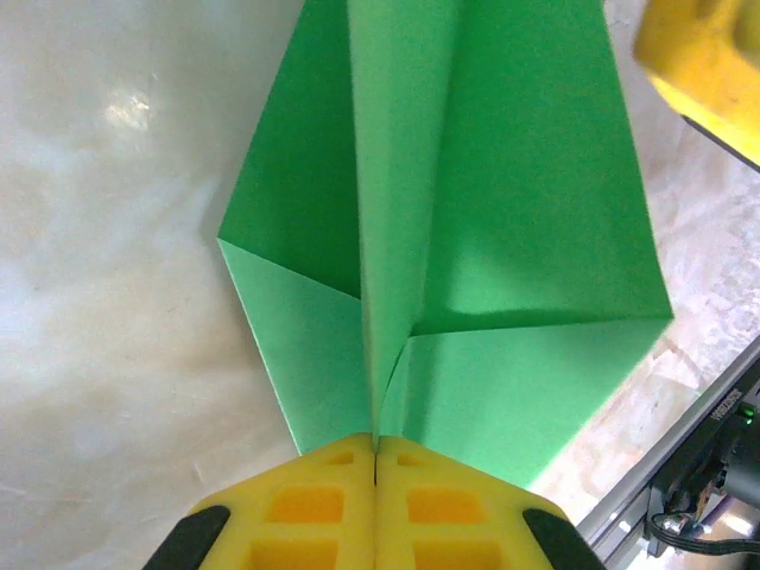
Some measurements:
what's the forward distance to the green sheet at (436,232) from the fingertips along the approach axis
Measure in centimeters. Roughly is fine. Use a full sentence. Projected onto the approach axis, the distance from the fingertips to the green sheet at (436,232) comes to 2 centimeters.
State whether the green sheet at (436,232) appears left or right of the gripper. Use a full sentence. To grasp the green sheet at (436,232), the jaws have to slide right.
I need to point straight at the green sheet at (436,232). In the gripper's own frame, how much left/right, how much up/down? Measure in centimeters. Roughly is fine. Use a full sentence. The gripper should go 1 centimeter to the right and 4 centimeters up.
